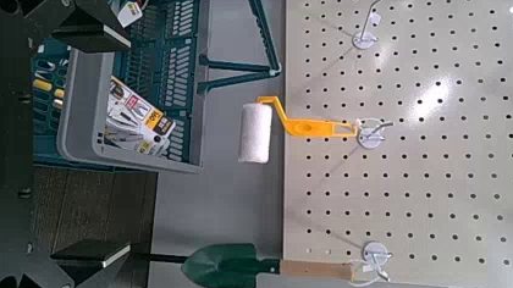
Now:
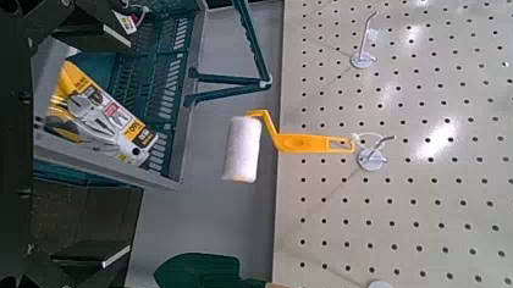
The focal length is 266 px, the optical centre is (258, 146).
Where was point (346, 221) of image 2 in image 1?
[347, 193]
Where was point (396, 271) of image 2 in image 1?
[388, 234]
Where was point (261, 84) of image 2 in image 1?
[271, 73]
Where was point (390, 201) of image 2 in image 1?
[385, 175]
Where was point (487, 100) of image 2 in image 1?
[478, 81]
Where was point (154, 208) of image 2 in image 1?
[170, 184]
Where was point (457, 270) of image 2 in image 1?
[439, 231]
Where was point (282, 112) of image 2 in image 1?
[288, 93]
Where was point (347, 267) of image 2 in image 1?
[347, 232]
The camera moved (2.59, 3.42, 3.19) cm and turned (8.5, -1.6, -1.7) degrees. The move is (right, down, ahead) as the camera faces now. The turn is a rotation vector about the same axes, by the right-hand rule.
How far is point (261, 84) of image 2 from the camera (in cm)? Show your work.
In image 1: (271, 73)
Lens distortion: small
With the camera's turn undone = (271, 73) rotated by (-8.5, 1.6, 1.7) degrees = (280, 114)
Disparity in y = 114 − 84 = 30 px
Pixels from centre = 114 − 146 = -32 px
Depth = (focal length × move down − pixels from centre × move ahead) ÷ disparity = (266 × 3.42 − (-32) × 3.19) ÷ 30 = (909.72 − (-102.08)) ÷ 30 = 1011.8 ÷ 30 = 33.7 cm
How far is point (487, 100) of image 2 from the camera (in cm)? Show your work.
In image 1: (478, 81)
Lens distortion: small
With the camera's turn undone = (478, 81) rotated by (-8.5, 1.6, 1.7) degrees = (487, 127)
Disparity in y = 127 − 100 = 27 px
Pixels from centre = 127 − 146 = -19 px
Depth = (focal length × move down − pixels from centre × move ahead) ÷ disparity = (266 × 3.42 − (-19) × 3.19) ÷ 27 = (909.72 − (-60.61)) ÷ 27 = 970.33 ÷ 27 = 35.9 cm
